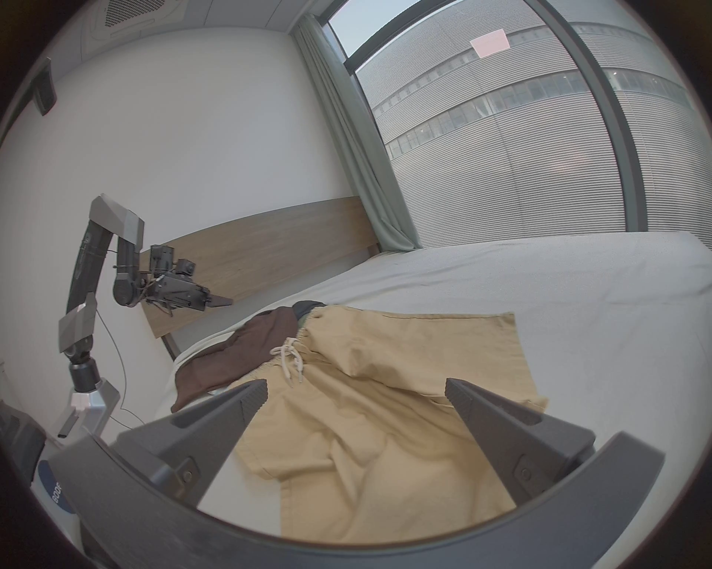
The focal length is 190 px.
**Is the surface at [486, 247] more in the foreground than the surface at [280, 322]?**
No

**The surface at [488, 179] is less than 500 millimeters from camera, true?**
No

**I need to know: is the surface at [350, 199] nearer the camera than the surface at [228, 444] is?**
No

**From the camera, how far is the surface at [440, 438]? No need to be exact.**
152 millimeters

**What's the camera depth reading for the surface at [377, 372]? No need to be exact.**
237 millimeters

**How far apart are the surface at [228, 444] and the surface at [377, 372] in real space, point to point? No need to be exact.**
207 millimeters

